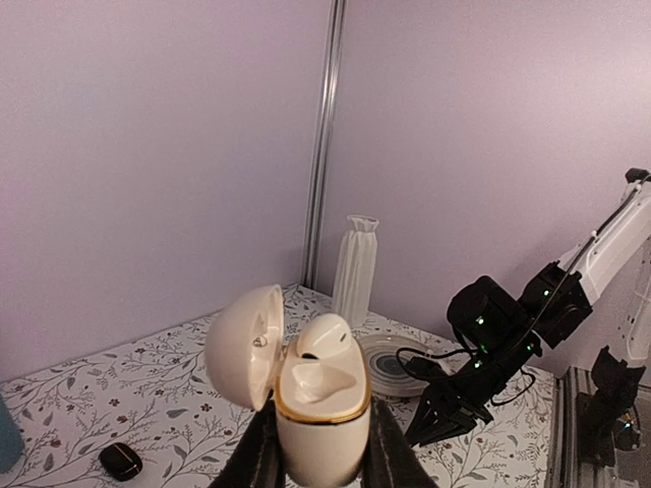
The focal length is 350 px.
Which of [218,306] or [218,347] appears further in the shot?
[218,306]

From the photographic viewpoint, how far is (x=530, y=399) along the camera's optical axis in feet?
1.680

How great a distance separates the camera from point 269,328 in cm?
8.4

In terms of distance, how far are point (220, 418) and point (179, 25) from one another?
64.2 cm

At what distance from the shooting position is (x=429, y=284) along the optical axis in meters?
0.799

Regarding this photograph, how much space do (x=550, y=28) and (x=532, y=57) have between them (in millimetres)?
85

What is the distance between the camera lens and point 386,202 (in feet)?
2.751

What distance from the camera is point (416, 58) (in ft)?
2.395

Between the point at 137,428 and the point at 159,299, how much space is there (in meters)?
0.283

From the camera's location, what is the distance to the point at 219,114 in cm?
62.8

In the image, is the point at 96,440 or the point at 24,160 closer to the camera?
the point at 96,440

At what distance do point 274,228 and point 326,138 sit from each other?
0.909ft

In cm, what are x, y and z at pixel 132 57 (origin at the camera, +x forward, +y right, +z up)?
(45.0, -30.6, 29.4)

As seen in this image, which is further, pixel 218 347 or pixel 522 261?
pixel 522 261

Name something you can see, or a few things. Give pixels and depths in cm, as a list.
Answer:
- white earbud (326,338): 8.7 cm
- charging case (321,408): 6.7 cm

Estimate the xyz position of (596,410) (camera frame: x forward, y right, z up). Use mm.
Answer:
(420, 476, -297)

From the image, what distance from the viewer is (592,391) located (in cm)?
51.2

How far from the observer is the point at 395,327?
767mm
